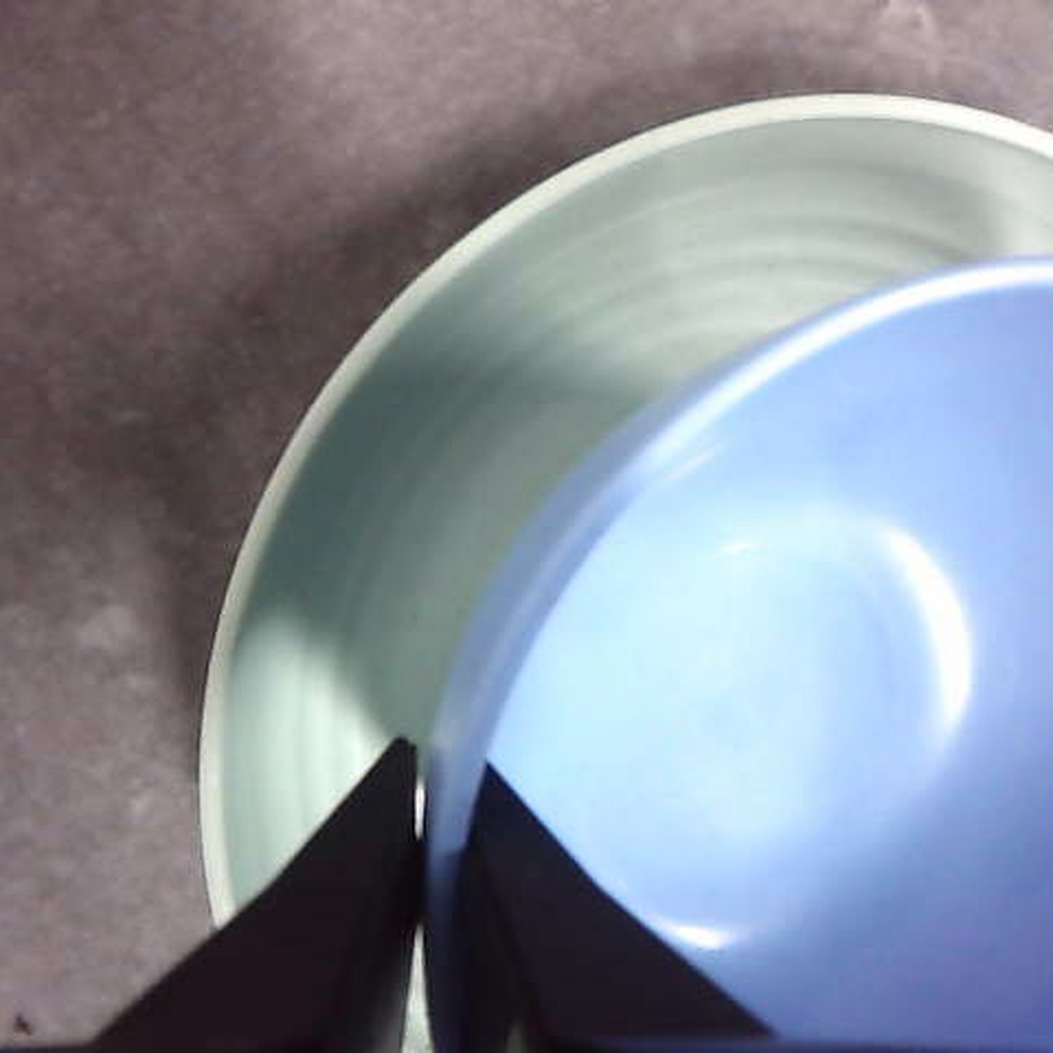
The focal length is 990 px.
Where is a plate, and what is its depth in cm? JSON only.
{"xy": [417, 485], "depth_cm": 16.6}
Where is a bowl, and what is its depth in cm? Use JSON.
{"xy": [812, 703], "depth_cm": 16.6}
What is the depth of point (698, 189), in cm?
15.7
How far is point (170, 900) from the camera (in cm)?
17.1
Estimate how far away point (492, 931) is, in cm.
8.4
